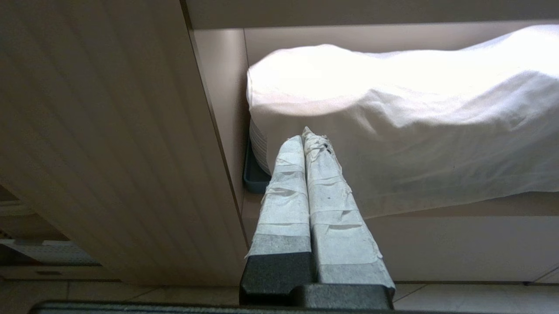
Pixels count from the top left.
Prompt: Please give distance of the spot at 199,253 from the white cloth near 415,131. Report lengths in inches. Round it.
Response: about 21 inches

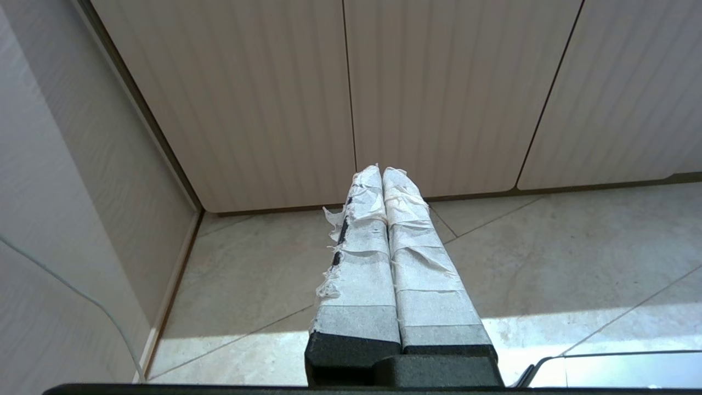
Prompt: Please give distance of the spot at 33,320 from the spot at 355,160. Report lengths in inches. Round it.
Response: about 25 inches

